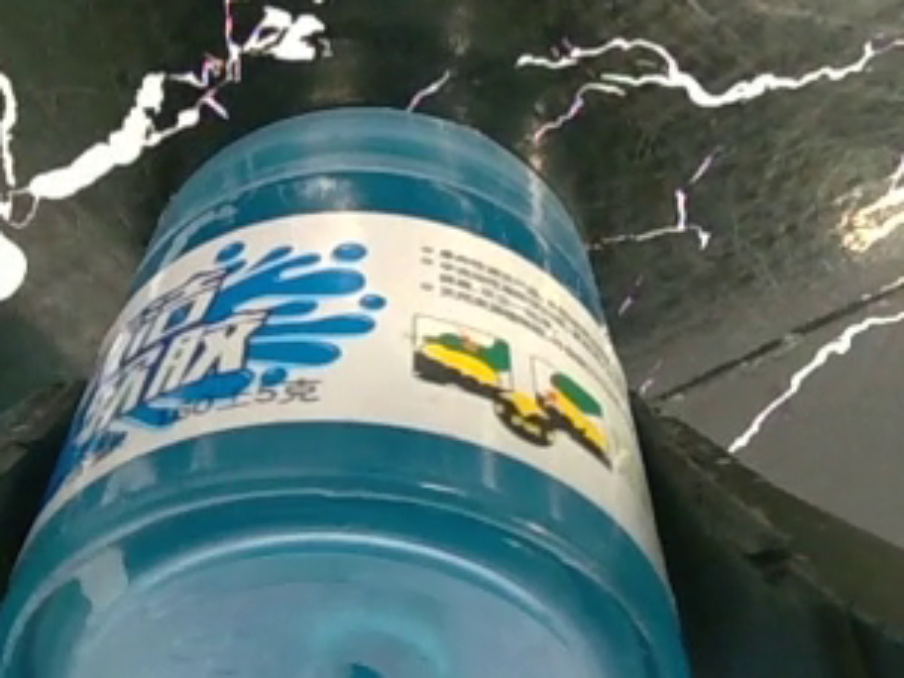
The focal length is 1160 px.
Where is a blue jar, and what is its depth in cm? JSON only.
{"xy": [355, 548], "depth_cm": 8.7}
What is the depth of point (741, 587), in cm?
9.4
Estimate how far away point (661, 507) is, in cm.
11.8
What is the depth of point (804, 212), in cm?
15.4
